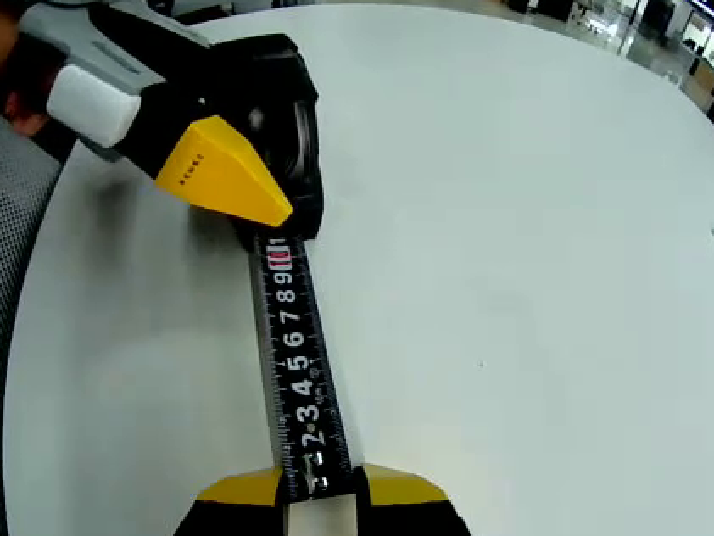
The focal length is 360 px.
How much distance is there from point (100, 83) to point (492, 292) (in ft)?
0.612

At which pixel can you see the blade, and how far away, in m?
[295, 350], 0.123 m

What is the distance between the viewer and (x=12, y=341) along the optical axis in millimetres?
128

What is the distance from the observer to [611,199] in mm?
223

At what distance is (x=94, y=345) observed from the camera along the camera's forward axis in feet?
0.442

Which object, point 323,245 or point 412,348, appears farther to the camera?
point 323,245

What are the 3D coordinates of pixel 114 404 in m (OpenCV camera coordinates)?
(-0.104, 0.058, 0.122)

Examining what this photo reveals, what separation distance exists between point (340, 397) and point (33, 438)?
153 mm

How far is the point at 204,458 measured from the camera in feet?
0.380

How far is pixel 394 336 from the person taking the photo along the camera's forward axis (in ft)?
0.496

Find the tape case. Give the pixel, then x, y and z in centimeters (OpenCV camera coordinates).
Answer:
(268, 102), at (-3.4, -6.8, 13.2)

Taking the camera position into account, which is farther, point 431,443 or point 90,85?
point 431,443

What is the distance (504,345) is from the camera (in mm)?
153

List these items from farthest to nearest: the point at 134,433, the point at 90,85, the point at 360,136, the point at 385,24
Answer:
1. the point at 385,24
2. the point at 360,136
3. the point at 134,433
4. the point at 90,85

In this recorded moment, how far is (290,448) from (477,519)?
0.082 m

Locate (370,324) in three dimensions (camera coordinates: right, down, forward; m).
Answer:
(0.006, 0.024, 0.153)

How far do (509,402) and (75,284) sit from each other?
0.226m

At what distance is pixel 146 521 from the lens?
9.7 centimetres

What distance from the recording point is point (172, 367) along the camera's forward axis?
5.29 inches
